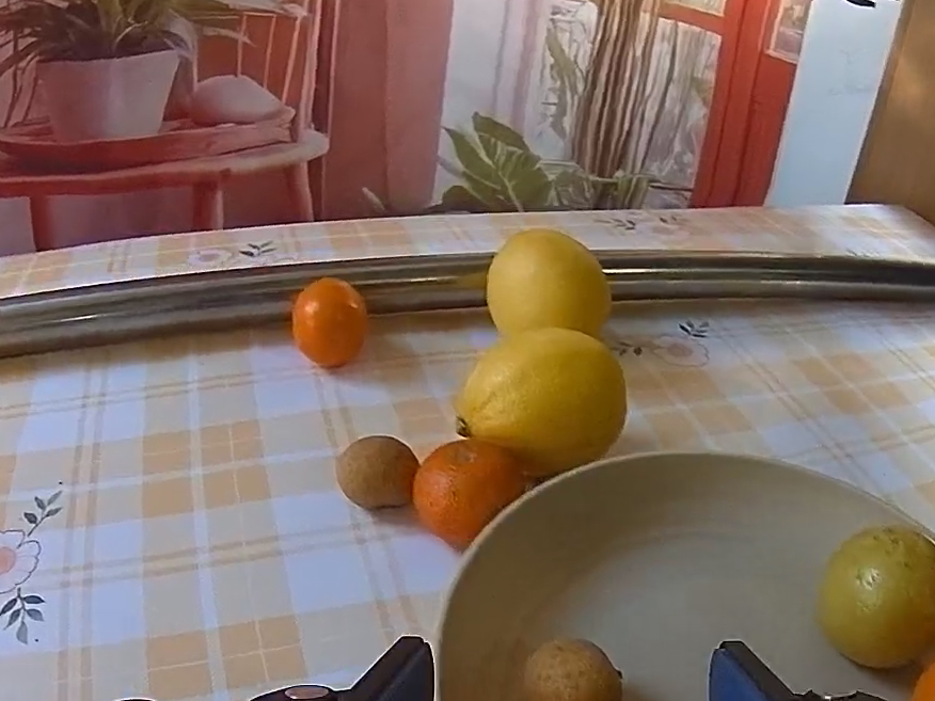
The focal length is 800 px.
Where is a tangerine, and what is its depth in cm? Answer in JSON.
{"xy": [468, 490], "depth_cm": 25.8}
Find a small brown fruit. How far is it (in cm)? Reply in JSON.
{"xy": [572, 682], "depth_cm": 20.4}
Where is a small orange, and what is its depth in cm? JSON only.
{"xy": [329, 321], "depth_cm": 32.8}
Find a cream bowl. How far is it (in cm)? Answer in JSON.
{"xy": [690, 535], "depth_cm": 28.3}
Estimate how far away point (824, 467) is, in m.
0.342
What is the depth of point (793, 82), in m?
0.798
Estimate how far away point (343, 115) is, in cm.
69.9
